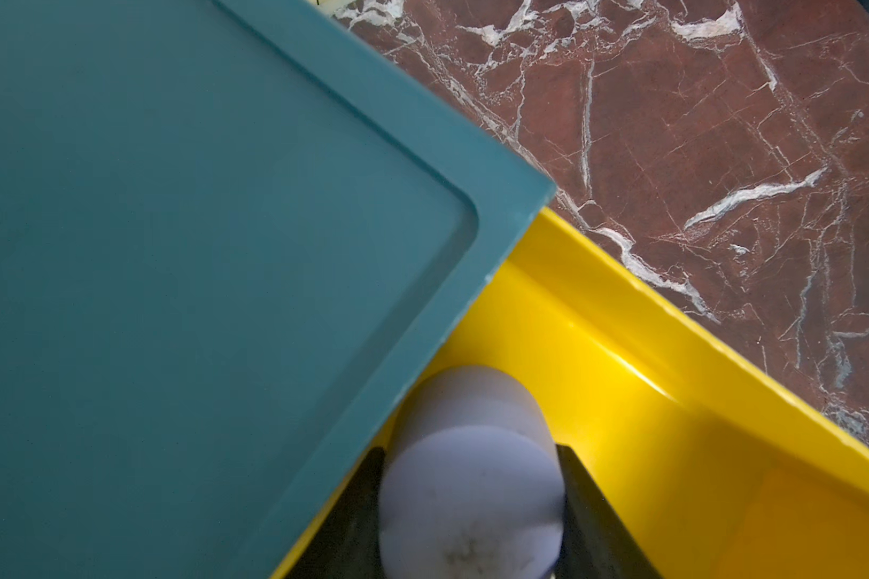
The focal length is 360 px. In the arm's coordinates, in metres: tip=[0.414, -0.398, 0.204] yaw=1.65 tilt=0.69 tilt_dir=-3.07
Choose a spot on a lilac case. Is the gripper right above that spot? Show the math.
Lilac case: pixel (469, 515)
Where the gripper would land: (469, 459)
Gap right in the picture ~ 0.000 m
Gap up in the picture ~ -0.004 m
Picture right, in the arm's axes = (cos(yaw), sin(yaw)) = (cos(1.65), sin(1.65)) = (-0.079, 0.997)
Picture up, in the arm's axes = (-sin(yaw), cos(yaw)) = (-0.997, -0.079)
Move = gap right * picture right + gap up * picture up = 0.000 * (-0.079, 0.997) + (-0.004) * (-0.997, -0.079) = (0.004, 0.000) m
Goal = tip + move = (0.414, -0.398) + (0.004, 0.000) = (0.418, -0.398) m
Distance to move = sqrt(0.004**2 + 0.000**2) = 0.004 m
Lined up (within 0.02 m)? 0.004 < 0.02, so yes
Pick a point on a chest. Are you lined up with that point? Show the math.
Chest: pixel (178, 214)
Where the gripper would land: (469, 459)
Gap right in the picture ~ -0.060 m
Gap up in the picture ~ 0.052 m
Picture right, in the arm's axes = (cos(yaw), sin(yaw)) = (cos(1.65), sin(1.65)) = (-0.079, 0.997)
Picture up, in the arm's axes = (-sin(yaw), cos(yaw)) = (-0.997, -0.079)
Move = gap right * picture right + gap up * picture up = -0.060 * (-0.079, 0.997) + 0.052 * (-0.997, -0.079) = (-0.047, -0.064) m
Goal = tip + move = (0.414, -0.398) + (-0.047, -0.064) = (0.367, -0.462) m
Distance to move = sqrt((-0.047)**2 + (-0.064)**2) = 0.079 m
Lined up (within 0.02 m)? 0.079 >= 0.02, so no
